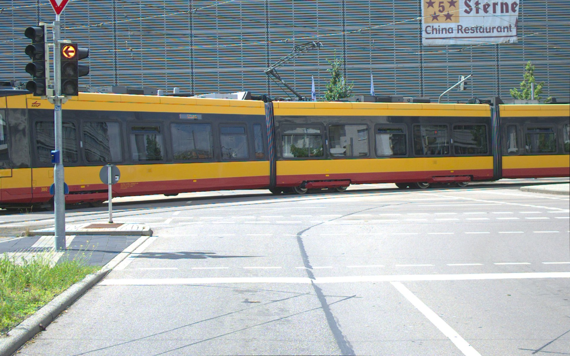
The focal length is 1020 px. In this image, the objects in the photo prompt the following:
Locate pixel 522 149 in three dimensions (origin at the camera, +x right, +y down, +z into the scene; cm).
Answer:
(976, -99, 4154)

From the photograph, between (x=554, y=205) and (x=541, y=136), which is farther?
(x=541, y=136)

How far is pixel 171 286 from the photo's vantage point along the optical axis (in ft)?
39.1

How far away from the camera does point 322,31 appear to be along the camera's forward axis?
234ft

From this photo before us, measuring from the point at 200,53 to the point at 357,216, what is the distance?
49.1m

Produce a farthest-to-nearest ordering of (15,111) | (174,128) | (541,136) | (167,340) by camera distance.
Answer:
1. (541,136)
2. (174,128)
3. (15,111)
4. (167,340)

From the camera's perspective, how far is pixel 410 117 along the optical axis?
38833mm

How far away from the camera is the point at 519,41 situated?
233ft

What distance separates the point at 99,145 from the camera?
29114 mm

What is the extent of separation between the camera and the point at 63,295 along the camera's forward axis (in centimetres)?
1047

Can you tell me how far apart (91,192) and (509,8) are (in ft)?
159

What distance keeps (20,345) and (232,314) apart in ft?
8.48

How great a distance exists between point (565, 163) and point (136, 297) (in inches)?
1331

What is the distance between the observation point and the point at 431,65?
7121cm

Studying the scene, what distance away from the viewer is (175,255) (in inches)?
601

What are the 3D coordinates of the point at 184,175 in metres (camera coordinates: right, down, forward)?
(-3.08, 0.04, 31.76)

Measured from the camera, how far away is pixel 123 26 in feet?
235

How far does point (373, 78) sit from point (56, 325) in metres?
63.4

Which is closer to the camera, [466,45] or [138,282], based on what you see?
[138,282]

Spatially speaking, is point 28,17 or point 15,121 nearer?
point 15,121

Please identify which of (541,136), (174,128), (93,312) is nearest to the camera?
(93,312)

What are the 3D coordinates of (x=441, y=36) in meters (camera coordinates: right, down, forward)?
(11.03, -9.60, 71.04)

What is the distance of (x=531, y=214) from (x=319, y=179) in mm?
13269
